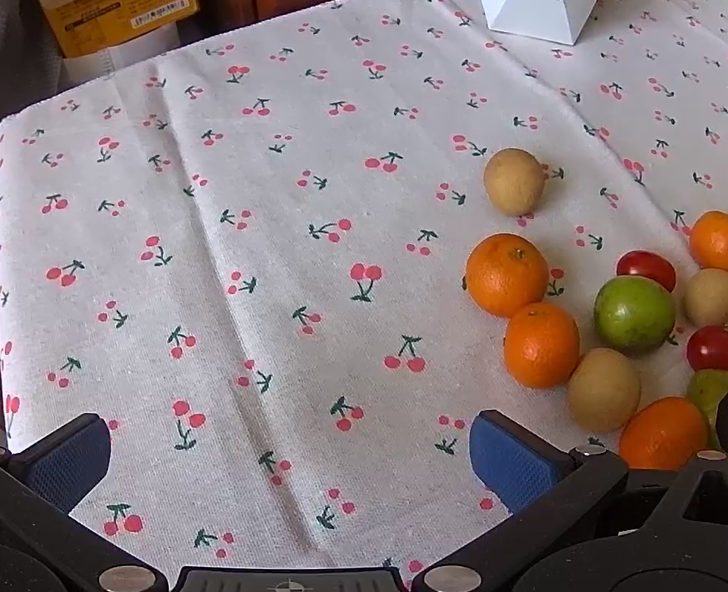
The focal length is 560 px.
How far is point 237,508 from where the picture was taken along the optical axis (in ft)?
0.558

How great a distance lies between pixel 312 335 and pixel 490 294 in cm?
6.7

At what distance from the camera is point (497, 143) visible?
26.2 centimetres

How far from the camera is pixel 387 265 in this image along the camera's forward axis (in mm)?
225

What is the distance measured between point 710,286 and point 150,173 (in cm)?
25.6

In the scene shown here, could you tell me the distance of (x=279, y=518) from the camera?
17.0 centimetres

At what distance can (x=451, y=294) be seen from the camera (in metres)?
0.218

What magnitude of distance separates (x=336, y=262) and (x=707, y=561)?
18.3 centimetres

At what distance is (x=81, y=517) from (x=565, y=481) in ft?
0.518

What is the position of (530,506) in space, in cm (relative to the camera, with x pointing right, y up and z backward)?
(2.7, -3.3, -8.1)

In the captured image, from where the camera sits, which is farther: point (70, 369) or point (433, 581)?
point (70, 369)

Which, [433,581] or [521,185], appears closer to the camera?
[433,581]

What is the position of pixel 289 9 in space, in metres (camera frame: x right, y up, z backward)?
(-0.045, 0.189, -0.330)

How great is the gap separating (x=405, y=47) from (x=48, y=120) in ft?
0.711

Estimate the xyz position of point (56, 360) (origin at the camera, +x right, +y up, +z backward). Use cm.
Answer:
(-12.1, -2.6, -19.5)

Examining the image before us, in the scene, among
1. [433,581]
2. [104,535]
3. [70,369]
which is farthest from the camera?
[70,369]

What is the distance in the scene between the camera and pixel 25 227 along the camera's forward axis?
23.0 cm

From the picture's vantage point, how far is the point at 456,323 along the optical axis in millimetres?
211

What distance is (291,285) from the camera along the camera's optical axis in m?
0.218

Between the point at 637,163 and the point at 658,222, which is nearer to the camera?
the point at 658,222

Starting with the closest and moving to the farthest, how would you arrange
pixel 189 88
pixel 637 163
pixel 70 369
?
pixel 70 369, pixel 637 163, pixel 189 88

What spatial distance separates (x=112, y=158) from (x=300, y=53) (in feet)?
0.415

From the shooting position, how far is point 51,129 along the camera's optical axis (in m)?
0.269
